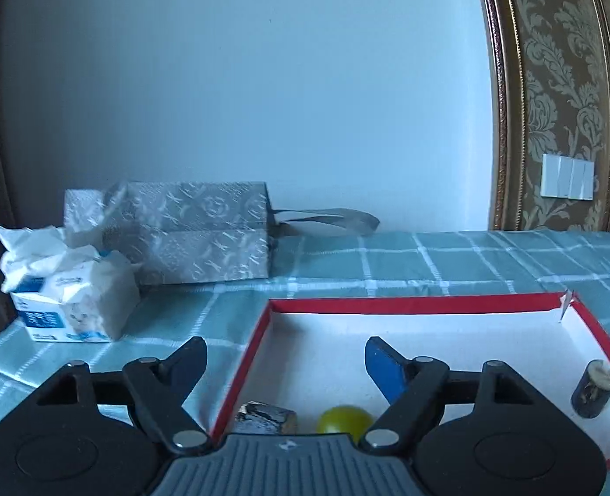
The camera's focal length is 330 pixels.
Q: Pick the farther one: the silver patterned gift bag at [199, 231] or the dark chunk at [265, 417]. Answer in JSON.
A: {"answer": "silver patterned gift bag"}
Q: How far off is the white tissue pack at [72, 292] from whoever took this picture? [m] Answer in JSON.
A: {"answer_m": 0.258}
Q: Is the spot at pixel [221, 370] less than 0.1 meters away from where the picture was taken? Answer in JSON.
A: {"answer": false}
